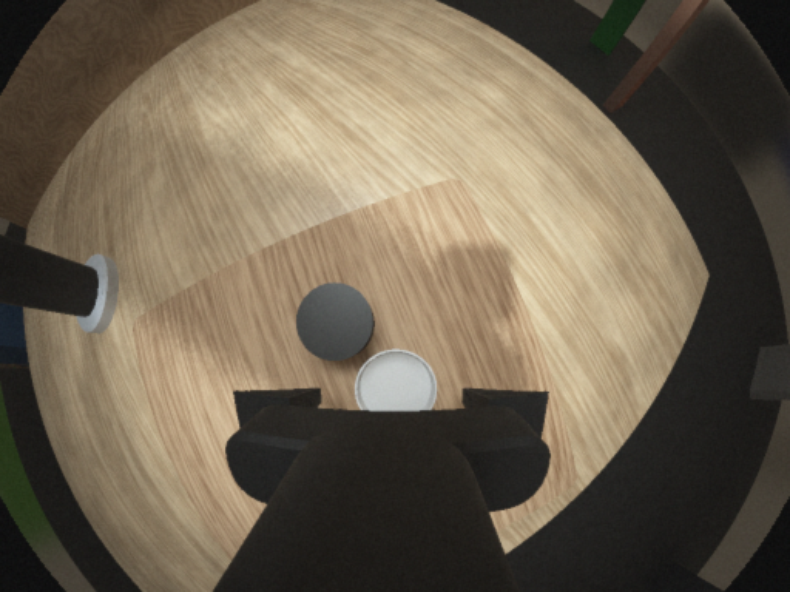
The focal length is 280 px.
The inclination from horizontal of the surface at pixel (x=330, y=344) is 0°.
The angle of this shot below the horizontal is 80°.
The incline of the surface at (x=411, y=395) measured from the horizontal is 0°.
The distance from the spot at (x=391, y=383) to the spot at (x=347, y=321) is 5 centimetres.
